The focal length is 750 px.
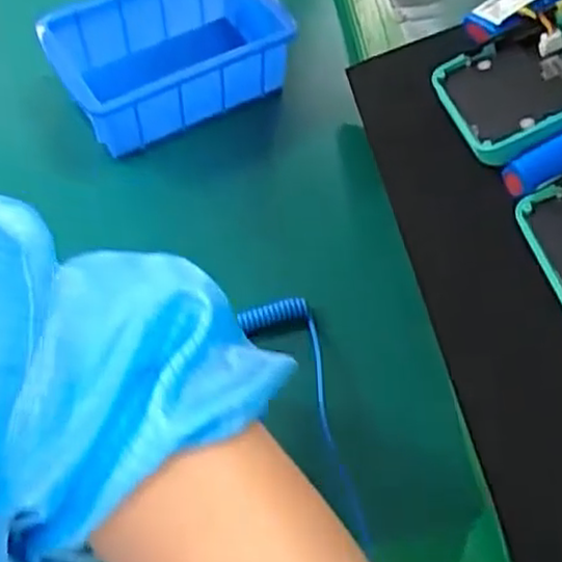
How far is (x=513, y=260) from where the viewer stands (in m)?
0.41

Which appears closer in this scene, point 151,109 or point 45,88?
point 151,109

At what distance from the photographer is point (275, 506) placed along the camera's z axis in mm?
255

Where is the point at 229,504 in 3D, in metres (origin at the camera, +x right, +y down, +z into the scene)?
(-0.017, 0.072, 0.247)

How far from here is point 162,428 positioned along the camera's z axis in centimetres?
22.8

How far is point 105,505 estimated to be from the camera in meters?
0.23

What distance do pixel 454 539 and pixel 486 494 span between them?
26 mm

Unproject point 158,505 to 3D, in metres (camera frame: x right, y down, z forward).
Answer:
(-0.039, 0.072, 0.244)

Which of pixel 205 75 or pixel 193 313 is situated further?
pixel 205 75

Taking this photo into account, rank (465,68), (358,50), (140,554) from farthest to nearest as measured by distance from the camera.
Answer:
1. (358,50)
2. (465,68)
3. (140,554)

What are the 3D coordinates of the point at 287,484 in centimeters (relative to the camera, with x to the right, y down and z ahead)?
(0.2, 7.0, 26.4)

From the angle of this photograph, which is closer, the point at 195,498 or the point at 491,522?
the point at 195,498

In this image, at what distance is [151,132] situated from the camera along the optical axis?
0.46m

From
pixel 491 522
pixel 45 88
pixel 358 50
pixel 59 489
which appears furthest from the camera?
pixel 45 88

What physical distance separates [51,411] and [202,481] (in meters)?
0.05

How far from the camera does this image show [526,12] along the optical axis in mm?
426

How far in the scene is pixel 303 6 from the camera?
0.59 m

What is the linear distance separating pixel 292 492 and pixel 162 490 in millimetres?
47

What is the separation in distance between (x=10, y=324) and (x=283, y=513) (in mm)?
109

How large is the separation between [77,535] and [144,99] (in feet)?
0.88

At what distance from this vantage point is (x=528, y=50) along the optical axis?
423 mm

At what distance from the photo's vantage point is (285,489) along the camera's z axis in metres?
0.26
